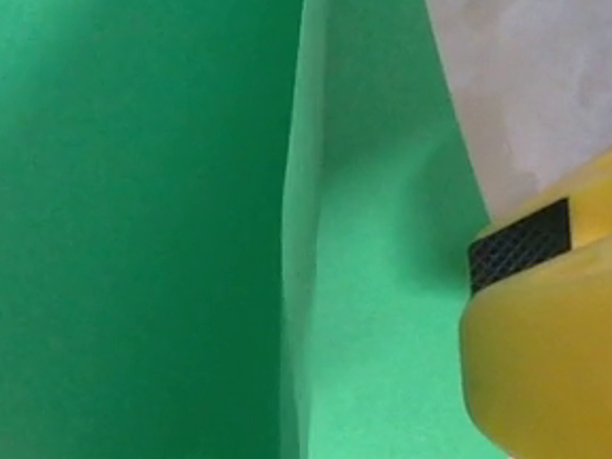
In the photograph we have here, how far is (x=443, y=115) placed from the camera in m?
0.142

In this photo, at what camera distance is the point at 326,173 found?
130 mm

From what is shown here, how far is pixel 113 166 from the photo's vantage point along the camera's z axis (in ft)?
0.368

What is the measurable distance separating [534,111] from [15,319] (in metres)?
0.096

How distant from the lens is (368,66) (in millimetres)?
134

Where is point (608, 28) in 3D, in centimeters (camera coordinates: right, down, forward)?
(5.5, -3.6, 16.3)

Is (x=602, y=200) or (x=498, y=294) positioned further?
(x=602, y=200)

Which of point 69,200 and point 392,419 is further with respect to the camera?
point 392,419

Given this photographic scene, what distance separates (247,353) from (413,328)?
0.102 ft

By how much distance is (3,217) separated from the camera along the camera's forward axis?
0.104 m

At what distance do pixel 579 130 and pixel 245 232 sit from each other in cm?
7.1

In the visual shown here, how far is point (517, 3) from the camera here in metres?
0.151

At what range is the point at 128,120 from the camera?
0.113 metres

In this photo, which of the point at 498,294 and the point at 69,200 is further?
the point at 69,200

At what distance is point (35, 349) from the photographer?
0.106m

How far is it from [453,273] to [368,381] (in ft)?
0.079

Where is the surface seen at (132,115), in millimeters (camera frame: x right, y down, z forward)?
(-23, -15, 114)

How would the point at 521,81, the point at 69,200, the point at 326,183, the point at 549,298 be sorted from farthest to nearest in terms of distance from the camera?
the point at 521,81 → the point at 326,183 → the point at 69,200 → the point at 549,298

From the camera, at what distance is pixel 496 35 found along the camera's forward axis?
14.8 cm

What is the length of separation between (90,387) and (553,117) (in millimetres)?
95

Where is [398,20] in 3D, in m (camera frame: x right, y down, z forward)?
(0.014, -0.032, 0.137)

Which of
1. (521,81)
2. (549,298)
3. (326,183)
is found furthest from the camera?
(521,81)
